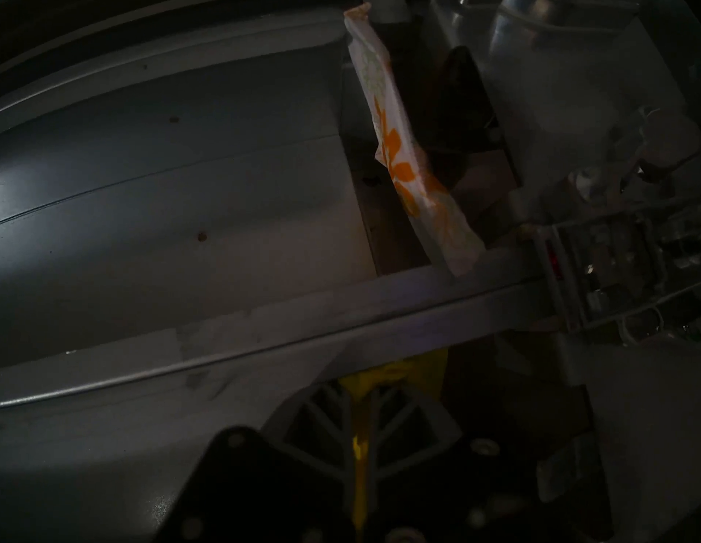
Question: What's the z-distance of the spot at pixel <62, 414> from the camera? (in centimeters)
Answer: approximately 9.3 cm

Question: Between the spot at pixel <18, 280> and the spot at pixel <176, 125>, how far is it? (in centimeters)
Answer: approximately 13.3 cm

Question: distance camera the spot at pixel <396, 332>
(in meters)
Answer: approximately 0.102 m

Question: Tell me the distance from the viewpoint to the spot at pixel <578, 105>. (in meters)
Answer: approximately 0.110 m

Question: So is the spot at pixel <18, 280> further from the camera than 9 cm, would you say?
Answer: yes

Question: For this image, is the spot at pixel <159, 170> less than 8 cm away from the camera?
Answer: no

